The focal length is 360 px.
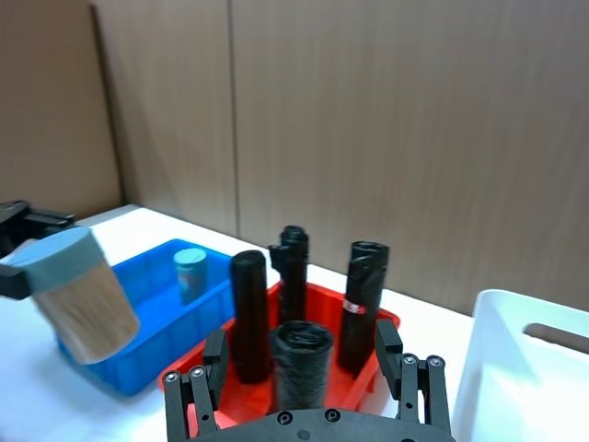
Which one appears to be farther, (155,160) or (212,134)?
(155,160)

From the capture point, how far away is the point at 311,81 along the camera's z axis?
591mm

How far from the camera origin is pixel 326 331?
28.9cm

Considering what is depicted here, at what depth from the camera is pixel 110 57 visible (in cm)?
82.1

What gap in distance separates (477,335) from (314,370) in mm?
257

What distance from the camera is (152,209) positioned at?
937 millimetres

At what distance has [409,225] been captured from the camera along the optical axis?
58.1 cm

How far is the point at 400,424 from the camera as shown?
10.7 cm

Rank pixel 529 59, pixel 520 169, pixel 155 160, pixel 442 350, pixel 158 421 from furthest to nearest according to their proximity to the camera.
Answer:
pixel 155 160
pixel 442 350
pixel 520 169
pixel 529 59
pixel 158 421

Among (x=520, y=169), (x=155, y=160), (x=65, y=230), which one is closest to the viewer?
(x=65, y=230)

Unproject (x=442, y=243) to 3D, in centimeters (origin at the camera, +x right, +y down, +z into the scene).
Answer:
(23.2, 3.4, 56.1)

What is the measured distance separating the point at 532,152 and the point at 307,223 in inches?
14.63

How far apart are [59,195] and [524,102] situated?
0.918 meters

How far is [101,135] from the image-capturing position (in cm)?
88.1

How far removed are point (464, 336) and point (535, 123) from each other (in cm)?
30.7

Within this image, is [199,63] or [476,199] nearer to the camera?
[476,199]

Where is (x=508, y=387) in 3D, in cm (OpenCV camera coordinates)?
(26.5, 20.4, 44.2)

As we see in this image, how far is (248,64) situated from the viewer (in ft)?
2.112

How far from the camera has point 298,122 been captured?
629mm

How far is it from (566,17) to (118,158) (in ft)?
3.052

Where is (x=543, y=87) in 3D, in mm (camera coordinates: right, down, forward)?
(301, -162, 432)

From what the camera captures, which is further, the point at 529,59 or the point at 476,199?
the point at 476,199

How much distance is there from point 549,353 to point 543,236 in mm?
152
